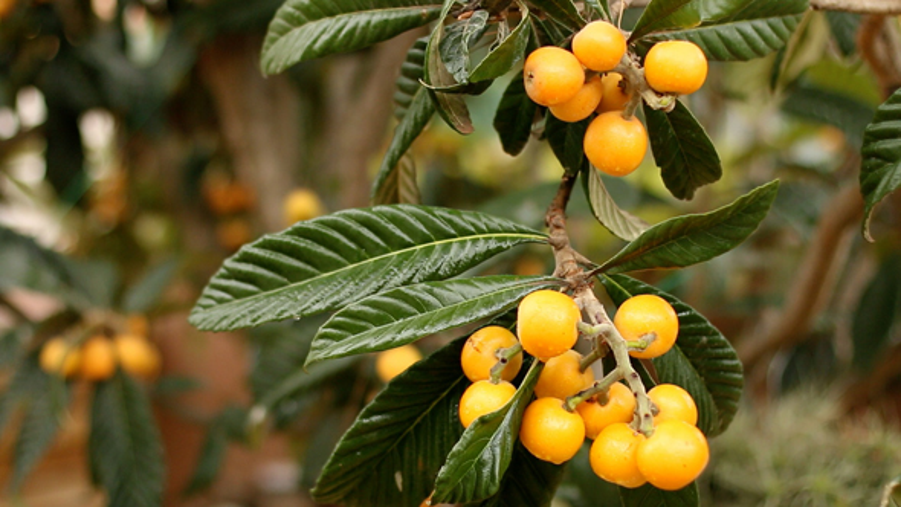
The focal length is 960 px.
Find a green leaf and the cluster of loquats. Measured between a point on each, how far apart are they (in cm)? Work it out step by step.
Green leaf: pixel (348, 260), depth: about 55.8 cm
Cluster of loquats: pixel (588, 397), depth: about 48.4 cm
Gap across the image: about 14.7 cm
Depth gap = 55.8 - 48.4 = 7.4 cm
Straight-line distance = sqrt(gap across the image^2 + depth gap^2) = sqrt(14.7^2 + 7.4^2) = 16.5 cm
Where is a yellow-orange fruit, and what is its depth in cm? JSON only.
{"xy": [616, 144], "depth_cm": 51.2}
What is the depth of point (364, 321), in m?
0.504
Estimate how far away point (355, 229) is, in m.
0.560
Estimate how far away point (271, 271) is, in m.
0.564
